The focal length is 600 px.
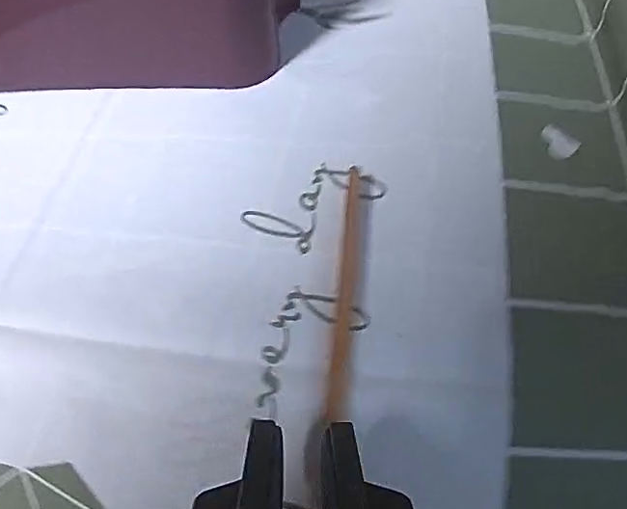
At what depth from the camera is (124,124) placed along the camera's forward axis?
229mm

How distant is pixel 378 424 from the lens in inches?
5.87

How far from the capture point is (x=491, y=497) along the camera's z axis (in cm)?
13.5

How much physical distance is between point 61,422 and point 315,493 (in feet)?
0.248

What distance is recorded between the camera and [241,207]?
198 mm

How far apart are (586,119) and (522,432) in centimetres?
13.3

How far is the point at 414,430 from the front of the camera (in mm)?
148

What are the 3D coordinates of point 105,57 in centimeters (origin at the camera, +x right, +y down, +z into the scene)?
(-8.7, -8.4, 23.0)

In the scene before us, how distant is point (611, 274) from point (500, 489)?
7.9 cm

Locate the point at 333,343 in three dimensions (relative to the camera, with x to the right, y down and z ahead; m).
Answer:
(0.006, 0.025, 0.164)

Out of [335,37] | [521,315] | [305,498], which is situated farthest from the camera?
[335,37]

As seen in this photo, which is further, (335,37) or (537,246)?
(335,37)

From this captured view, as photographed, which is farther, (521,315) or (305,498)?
(521,315)

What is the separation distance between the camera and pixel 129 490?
0.143 meters

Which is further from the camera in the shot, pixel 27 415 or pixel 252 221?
pixel 252 221

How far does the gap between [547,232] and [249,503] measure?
0.136 m

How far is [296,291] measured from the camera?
17.6cm

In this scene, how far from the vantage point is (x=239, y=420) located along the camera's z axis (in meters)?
0.153

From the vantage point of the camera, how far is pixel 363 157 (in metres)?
0.207

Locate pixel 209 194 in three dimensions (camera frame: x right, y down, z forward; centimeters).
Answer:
(-3.6, -2.1, 20.2)

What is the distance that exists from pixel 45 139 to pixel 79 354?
109 mm

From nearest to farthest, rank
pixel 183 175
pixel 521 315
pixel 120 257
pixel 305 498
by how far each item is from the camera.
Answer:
pixel 305 498 → pixel 521 315 → pixel 120 257 → pixel 183 175

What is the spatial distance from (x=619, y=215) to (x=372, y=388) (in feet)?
0.348
